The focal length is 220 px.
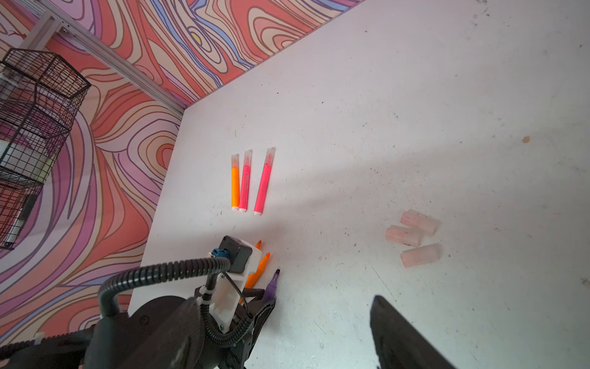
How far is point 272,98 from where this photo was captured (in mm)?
536

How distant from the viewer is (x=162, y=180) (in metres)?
0.734

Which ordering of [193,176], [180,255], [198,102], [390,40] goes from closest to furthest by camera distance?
[390,40] < [180,255] < [193,176] < [198,102]

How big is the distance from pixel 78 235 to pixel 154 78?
0.509m

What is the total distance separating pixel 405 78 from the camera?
0.372 meters

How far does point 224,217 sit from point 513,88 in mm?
505

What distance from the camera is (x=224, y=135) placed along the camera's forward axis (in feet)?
1.926

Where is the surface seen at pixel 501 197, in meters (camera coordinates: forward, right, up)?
(0.254, 0.229, -0.014)

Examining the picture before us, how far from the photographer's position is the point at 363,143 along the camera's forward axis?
0.367 metres

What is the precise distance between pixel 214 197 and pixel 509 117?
0.525 meters

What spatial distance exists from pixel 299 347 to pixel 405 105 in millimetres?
373

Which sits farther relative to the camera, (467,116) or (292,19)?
(292,19)

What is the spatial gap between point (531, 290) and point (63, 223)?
85.3 centimetres

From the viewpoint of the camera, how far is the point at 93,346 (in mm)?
139

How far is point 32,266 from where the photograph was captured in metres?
0.449

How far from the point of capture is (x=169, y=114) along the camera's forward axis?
795 millimetres

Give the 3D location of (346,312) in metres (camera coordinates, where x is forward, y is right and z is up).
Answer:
(0.287, 0.066, -0.158)

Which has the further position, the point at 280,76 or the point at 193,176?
the point at 193,176

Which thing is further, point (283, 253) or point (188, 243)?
point (188, 243)

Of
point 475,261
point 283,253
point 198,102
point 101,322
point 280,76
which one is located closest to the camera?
point 101,322

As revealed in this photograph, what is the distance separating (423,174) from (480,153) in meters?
0.064

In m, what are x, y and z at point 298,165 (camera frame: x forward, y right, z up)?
(0.420, 0.004, 0.033)

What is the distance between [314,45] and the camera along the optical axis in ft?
1.729
